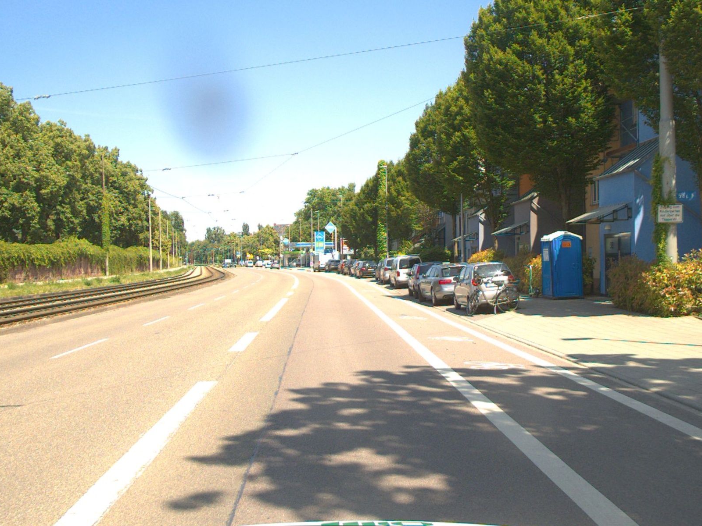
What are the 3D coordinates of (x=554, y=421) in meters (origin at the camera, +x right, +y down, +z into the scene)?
(2.00, 1.48, 7.00)

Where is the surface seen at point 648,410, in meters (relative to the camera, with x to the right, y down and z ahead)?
(3.20, 1.51, 7.69)

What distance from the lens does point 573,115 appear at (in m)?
26.0

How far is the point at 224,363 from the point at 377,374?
2430 mm

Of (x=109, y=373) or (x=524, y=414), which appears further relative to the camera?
(x=109, y=373)

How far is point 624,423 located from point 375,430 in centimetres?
251

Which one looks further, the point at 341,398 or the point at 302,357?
the point at 302,357

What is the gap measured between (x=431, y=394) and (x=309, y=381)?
165cm

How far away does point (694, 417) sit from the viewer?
24.0ft

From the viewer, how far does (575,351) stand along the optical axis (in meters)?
12.7

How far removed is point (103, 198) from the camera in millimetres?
74815

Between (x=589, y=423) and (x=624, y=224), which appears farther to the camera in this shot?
(x=624, y=224)

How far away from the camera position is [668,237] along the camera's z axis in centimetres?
2212

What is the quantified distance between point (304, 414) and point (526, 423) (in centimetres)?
217

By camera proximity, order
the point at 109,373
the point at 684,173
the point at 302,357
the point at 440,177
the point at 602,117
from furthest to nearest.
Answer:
the point at 440,177, the point at 602,117, the point at 684,173, the point at 302,357, the point at 109,373

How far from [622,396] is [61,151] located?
233ft

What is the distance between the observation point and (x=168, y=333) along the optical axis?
15.5m

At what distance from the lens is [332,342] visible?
1318cm

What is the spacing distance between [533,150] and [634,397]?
64.5 feet

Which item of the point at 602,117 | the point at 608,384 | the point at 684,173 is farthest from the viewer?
the point at 602,117

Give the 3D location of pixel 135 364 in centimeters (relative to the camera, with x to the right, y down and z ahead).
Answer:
(-327, 147, 1071)

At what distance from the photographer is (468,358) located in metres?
11.4

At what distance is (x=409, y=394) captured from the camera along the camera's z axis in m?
8.22
